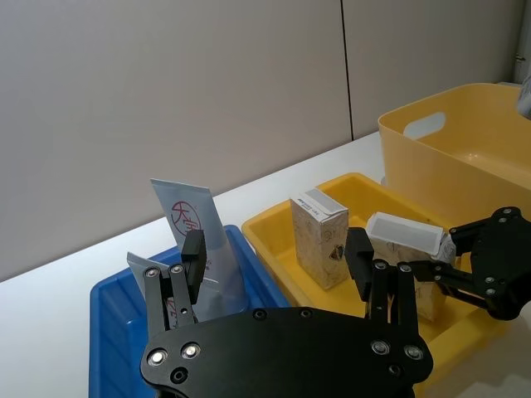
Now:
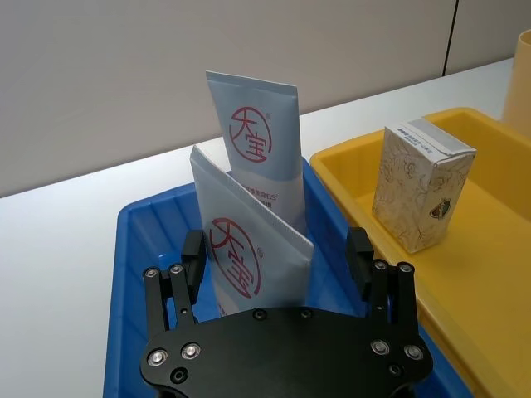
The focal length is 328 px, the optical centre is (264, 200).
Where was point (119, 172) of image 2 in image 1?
[87, 255]
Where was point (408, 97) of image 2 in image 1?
[326, 162]
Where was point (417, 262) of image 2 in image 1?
[332, 296]
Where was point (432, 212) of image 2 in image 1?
[331, 256]
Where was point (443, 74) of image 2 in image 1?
[352, 139]
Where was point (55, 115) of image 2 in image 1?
[27, 213]
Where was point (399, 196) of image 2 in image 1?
[308, 247]
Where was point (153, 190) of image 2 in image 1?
[118, 267]
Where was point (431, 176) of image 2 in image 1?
[320, 231]
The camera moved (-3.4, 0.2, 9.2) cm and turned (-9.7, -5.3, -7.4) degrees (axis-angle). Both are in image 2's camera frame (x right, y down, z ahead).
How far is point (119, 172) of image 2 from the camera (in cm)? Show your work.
Match in image 1: (87, 255)
Lens distortion: small
Corrected for the turn = (87, 255) rotated by (9.7, 5.3, 7.4) degrees = (124, 178)
Disparity in y = 178 − 172 = 6 px, too small to triangulate
Estimated depth ≈ 46.6 cm
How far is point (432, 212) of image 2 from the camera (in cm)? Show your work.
Match in image 1: (331, 256)
Lens distortion: small
Corrected for the turn = (331, 256) rotated by (9.7, 5.3, 7.4) degrees = (358, 211)
Disparity in x = 358 − 432 = -74 px
Pixels from centre = 358 − 264 = 94 px
Depth = (focal length × move right − pixels from centre × move ahead) ÷ disparity = (328 × (-3.4) − 94 × 9.2) ÷ (-74) = (-1115.2 − 864.8) ÷ (-74) = -1980 ÷ (-74) = 26.8 cm
